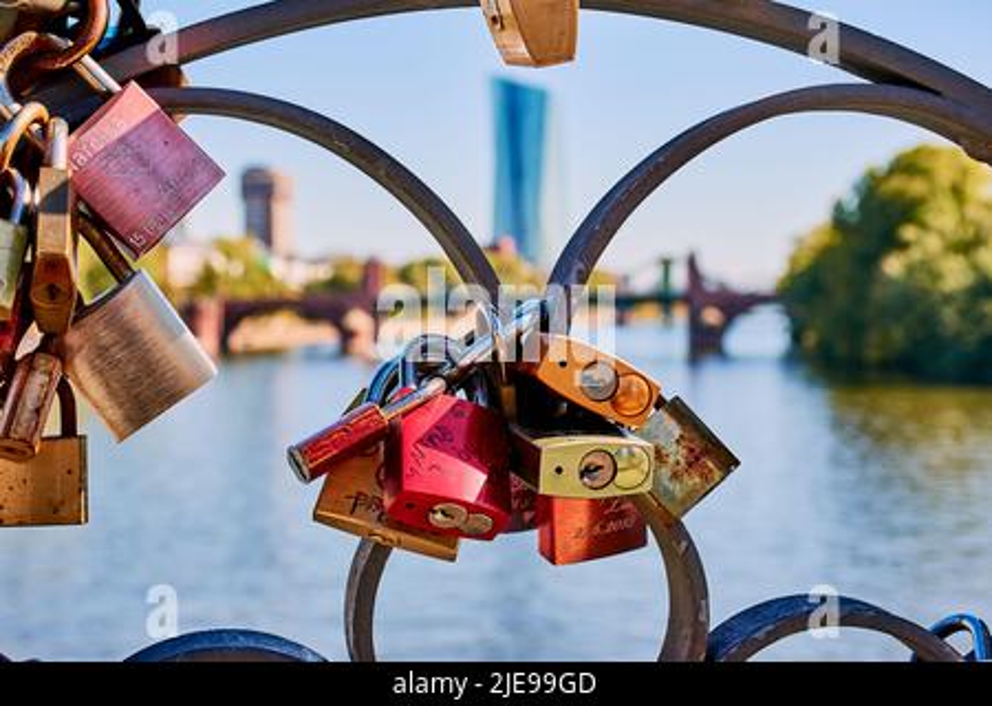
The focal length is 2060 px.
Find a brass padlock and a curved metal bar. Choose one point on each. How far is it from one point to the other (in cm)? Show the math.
Brass padlock: at (131, 347), depth ≈ 61.6 cm
Curved metal bar: at (351, 155), depth ≈ 64.4 cm
Difference across the image ≈ 8.8 cm
Depth difference = 64.4 - 61.6 = 2.8 cm
Distance = √(difference across the image² + depth difference²) = √(8.8² + 2.8²) = 9.2 cm
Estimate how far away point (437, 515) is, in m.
0.606
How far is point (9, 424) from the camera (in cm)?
59.6
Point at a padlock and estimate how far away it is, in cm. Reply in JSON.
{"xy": [380, 418], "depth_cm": 60.1}
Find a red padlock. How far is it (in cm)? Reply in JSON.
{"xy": [137, 168], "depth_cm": 62.6}
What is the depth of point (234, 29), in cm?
64.2
